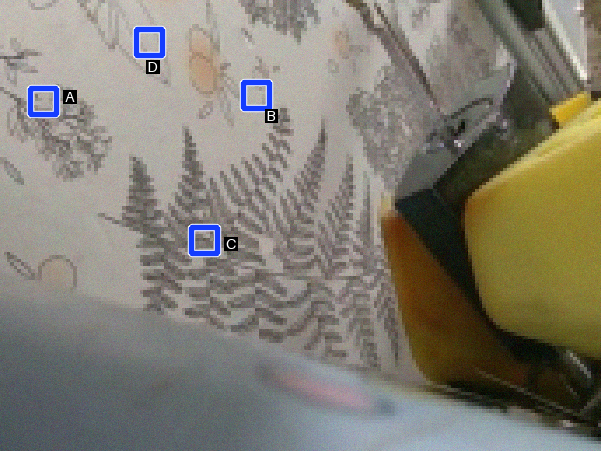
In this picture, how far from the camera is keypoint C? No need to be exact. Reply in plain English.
Keypoint C appears at a camera distance of 171 mm.
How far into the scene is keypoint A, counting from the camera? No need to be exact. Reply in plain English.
The distance between the lens and keypoint A is 136 mm.
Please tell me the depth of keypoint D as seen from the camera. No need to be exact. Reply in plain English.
Keypoint D lies at roughly 162 mm from the camera.
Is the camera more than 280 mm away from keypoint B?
Nope
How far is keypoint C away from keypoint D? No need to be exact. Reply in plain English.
Keypoint D lies at a distance from keypoint C of about 49 mm.
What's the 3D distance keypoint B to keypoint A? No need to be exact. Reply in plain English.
In the real scene, keypoint B and keypoint A are separated by 71 mm, point to point.
